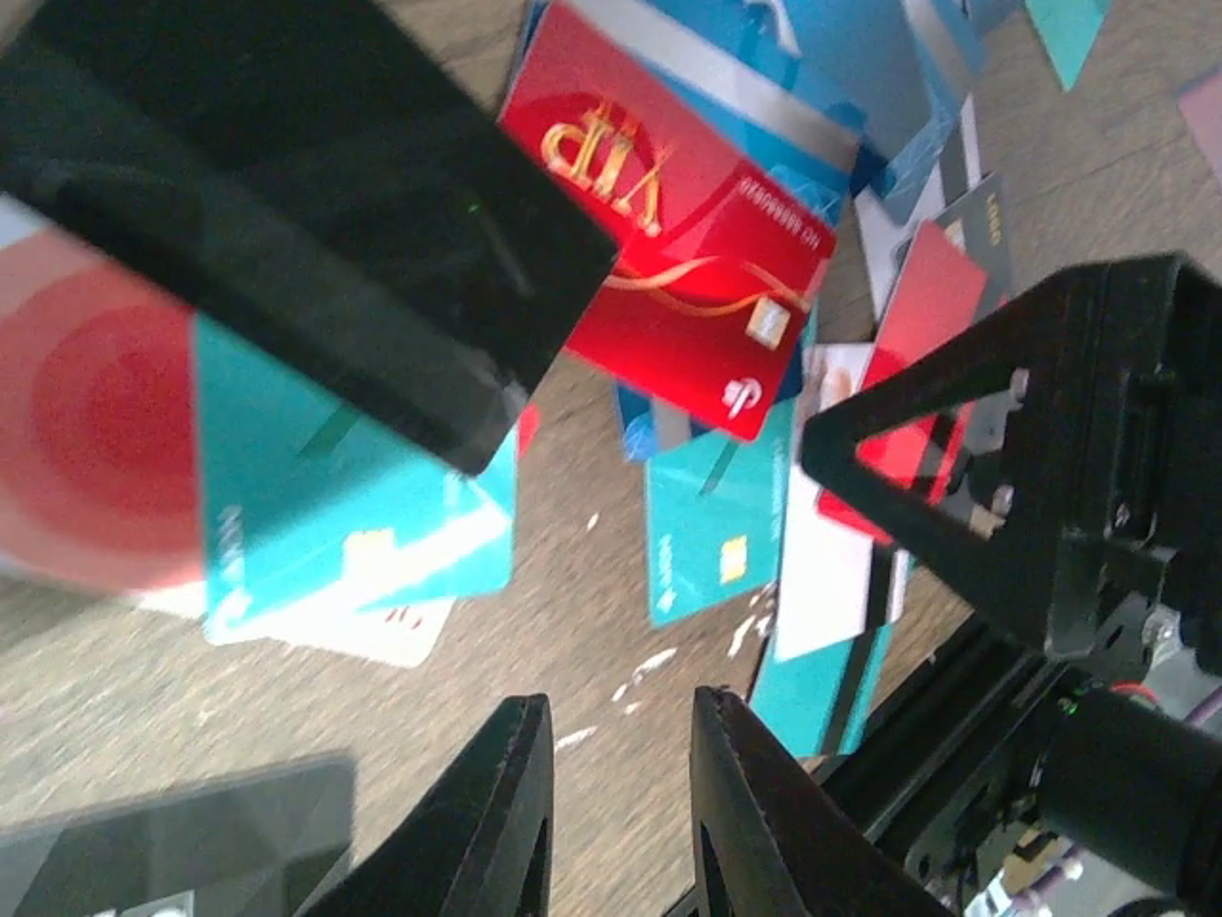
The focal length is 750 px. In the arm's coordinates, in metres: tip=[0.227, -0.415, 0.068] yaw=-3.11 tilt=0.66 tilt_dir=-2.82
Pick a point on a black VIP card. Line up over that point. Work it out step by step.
Black VIP card: pixel (270, 153)
Where the gripper would land: (436, 589)
Offset right in the image ≈ -0.021 m
Offset up in the image ≈ 0.075 m
Image right, in the arm's axes = (cos(yaw), sin(yaw)) = (cos(-3.11), sin(-3.11)) = (-1.000, -0.032)
Image up, in the arm's axes = (-sin(yaw), cos(yaw)) = (0.032, -1.000)
Move = offset right × image right + offset up × image up = -0.021 × (-1.000, -0.032) + 0.075 × (0.032, -1.000) = (0.023, -0.074) m
Target = tip + move = (0.227, -0.415) + (0.023, -0.074) = (0.250, -0.489) m
Length of the move = √(0.023² + (-0.074)²) = 0.077 m
Lined up before moving (within 0.02 m)? 0.077 ≥ 0.02, so no
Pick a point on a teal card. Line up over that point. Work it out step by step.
Teal card: pixel (329, 514)
Where the gripper would land: (436, 589)
Offset right in the image ≈ -0.017 m
Offset up in the image ≈ 0.019 m
Image right, in the arm's axes = (cos(yaw), sin(yaw)) = (cos(-3.11), sin(-3.11)) = (-1.000, -0.032)
Image up, in the arm's axes = (-sin(yaw), cos(yaw)) = (0.032, -1.000)
Move = offset right × image right + offset up × image up = -0.017 × (-1.000, -0.032) + 0.019 × (0.032, -1.000) = (0.018, -0.018) m
Target = tip + move = (0.227, -0.415) + (0.018, -0.018) = (0.245, -0.433) m
Length of the move = √(0.018² + (-0.018)²) = 0.025 m
Lined up before moving (within 0.02 m)? 0.025 ≥ 0.02, so no
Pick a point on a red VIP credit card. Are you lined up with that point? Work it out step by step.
Red VIP credit card: pixel (697, 314)
Where the gripper would land: (436, 589)
Offset right in the image ≈ 0.062 m
Offset up in the image ≈ 0.048 m
Image right, in the arm's axes = (cos(yaw), sin(yaw)) = (cos(-3.11), sin(-3.11)) = (-1.000, -0.032)
Image up, in the arm's axes = (-sin(yaw), cos(yaw)) = (0.032, -1.000)
Move = offset right × image right + offset up × image up = 0.062 × (-1.000, -0.032) + 0.048 × (0.032, -1.000) = (-0.060, -0.050) m
Target = tip + move = (0.227, -0.415) + (-0.060, -0.050) = (0.167, -0.465) m
Length of the move = √((-0.060)² + (-0.050)²) = 0.078 m
Lined up (within 0.02 m)? 0.078 ≥ 0.02, so no
